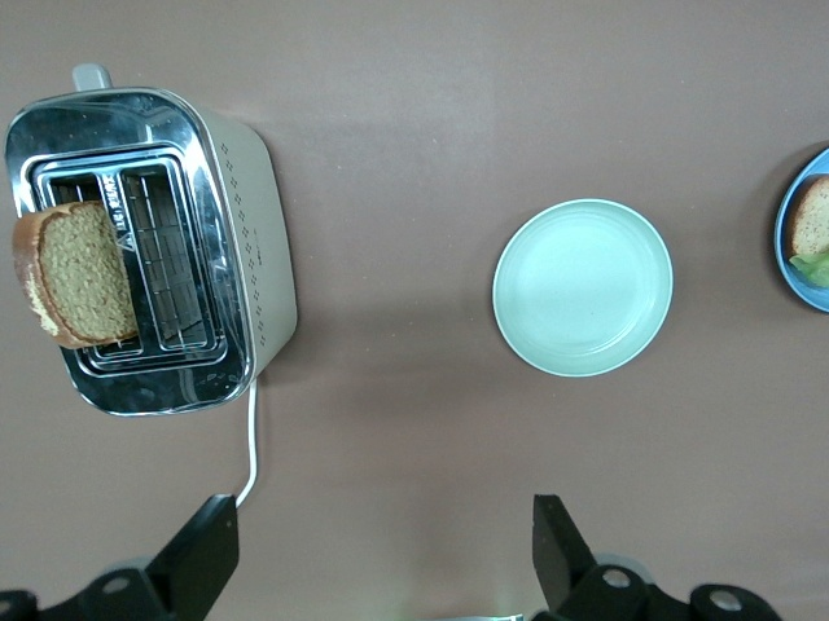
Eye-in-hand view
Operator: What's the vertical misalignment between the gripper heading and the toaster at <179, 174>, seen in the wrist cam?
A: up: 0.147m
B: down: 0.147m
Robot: A: up: 0.147m
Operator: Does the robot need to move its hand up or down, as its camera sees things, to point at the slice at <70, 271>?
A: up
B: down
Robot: A: up
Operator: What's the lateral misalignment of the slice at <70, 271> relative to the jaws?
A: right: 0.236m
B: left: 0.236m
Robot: B: left: 0.236m
